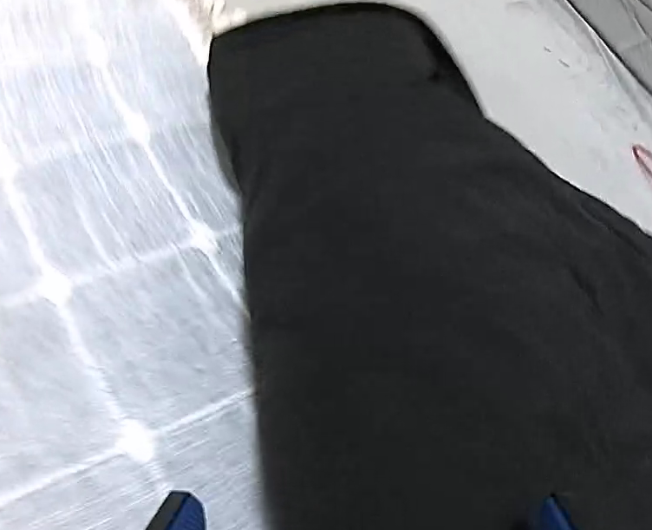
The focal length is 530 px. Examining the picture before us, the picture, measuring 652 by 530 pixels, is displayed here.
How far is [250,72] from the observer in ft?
0.773

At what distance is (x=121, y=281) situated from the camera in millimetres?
192

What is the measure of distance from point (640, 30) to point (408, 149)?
2.603ft

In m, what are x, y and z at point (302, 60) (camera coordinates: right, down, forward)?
(-0.012, -0.094, 0.232)

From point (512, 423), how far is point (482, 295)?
40 mm

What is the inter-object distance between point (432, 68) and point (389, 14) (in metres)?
0.046

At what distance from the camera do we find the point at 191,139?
0.244 m

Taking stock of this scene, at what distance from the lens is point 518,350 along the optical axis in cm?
15.0

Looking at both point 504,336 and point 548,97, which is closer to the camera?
point 504,336

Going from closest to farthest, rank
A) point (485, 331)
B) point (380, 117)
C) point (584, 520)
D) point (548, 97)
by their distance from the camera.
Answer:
point (584, 520), point (485, 331), point (380, 117), point (548, 97)

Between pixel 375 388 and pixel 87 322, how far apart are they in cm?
10.6

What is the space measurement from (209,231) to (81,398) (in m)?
0.088

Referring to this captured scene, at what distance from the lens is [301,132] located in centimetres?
20.6

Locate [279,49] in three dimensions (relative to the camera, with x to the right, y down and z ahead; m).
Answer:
(-0.023, -0.103, 0.240)

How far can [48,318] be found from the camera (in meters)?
0.172

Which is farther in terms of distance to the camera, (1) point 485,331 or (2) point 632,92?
(2) point 632,92

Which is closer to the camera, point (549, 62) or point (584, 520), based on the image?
point (584, 520)

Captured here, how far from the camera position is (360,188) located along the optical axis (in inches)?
7.19

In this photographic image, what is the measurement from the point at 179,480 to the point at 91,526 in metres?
0.034

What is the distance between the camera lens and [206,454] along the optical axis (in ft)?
0.560

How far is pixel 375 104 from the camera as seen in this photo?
8.19 inches

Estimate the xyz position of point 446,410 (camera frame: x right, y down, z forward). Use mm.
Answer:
(33, 39, 139)

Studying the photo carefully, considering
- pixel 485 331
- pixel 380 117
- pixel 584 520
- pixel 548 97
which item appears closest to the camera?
pixel 584 520
